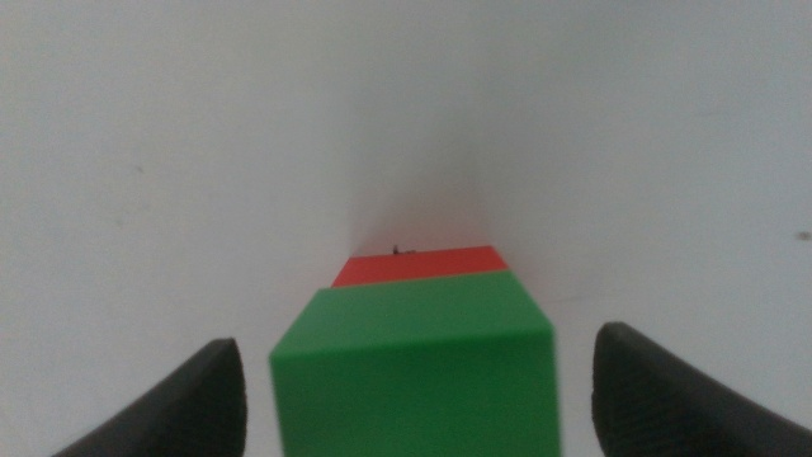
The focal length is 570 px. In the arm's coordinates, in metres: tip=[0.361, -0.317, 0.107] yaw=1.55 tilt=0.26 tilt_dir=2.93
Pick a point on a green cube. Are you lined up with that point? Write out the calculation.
Green cube: pixel (419, 368)
Going straight down, the gripper lands at: (425, 377)
Offset right in the picture ~ -0.002 m
Offset up in the picture ~ 0.009 m
Picture right, in the arm's axes = (cos(yaw), sin(yaw)) = (cos(1.55), sin(1.55)) = (0.021, 1.000)
Picture up, in the arm's axes = (-sin(yaw), cos(yaw)) = (-1.000, 0.021)
Move = offset right * picture right + offset up * picture up = -0.002 * (0.021, 1.000) + 0.009 * (-1.000, 0.021) = (-0.009, -0.002) m
Goal = tip + move = (0.361, -0.317) + (-0.009, -0.002) = (0.352, -0.319) m
Length of the move = sqrt((-0.009)**2 + (-0.002)**2) = 0.009 m
Lined up (within 0.02 m)? 0.009 < 0.02, so yes
